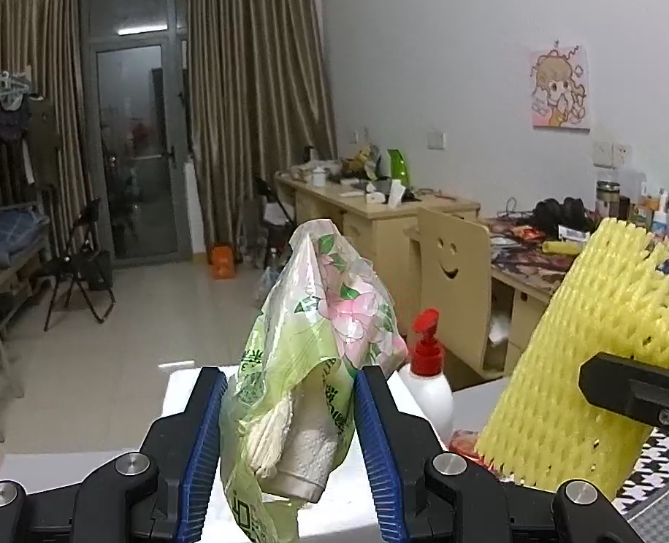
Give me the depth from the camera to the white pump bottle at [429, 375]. The camera sees the white pump bottle at [429, 375] at a depth of 35.3 centimeters.
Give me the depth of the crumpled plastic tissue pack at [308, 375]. The camera sees the crumpled plastic tissue pack at [308, 375] at a depth of 10.6 centimeters.
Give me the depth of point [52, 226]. The camera sees point [52, 226] at a depth of 314.7 centimeters.
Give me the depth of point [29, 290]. The camera sees point [29, 290] at a depth of 268.2 centimeters.
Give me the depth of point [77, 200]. The camera sees point [77, 200] at a depth of 321.4 centimeters.
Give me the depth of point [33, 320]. The camera sees point [33, 320] at a depth of 254.1 centimeters.
